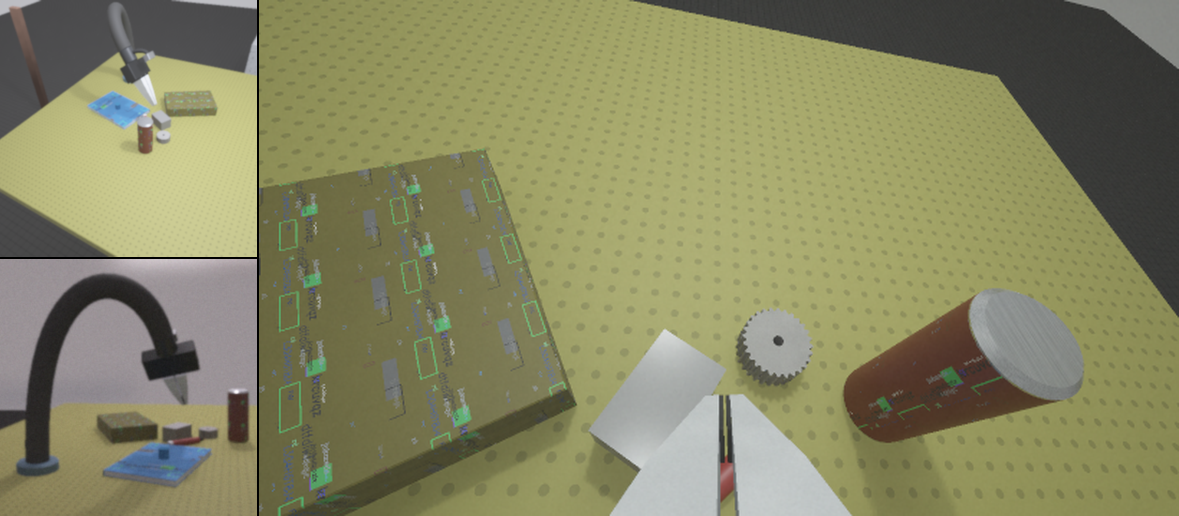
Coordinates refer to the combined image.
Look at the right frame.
Range to the spot at pixel (661, 4)? (in centimetres) 224.3
How far away from the viewer does the box at (393, 332) sit? (in centimetres) 20.2
Which sits closer to the camera, the can at (966, 368) or the block at (654, 401), in this frame? can
Looking at this photo, what's the depth of the gear at (768, 356)? (in centimetres) 25.5
Could you check which is nearer to the camera, the spot at pixel (434, 187) or the spot at pixel (380, 465)? spot at pixel (380, 465)
What is the distance between the camera and the spot at pixel (1034, 244)? (in centimetres) 41.0
Quick one: depth of the spot at pixel (339, 353)? (in centimetres) 19.1
Estimate the depth separation of the spot at pixel (737, 335) relative to the spot at pixel (532, 465). (in centimetres) 6.8
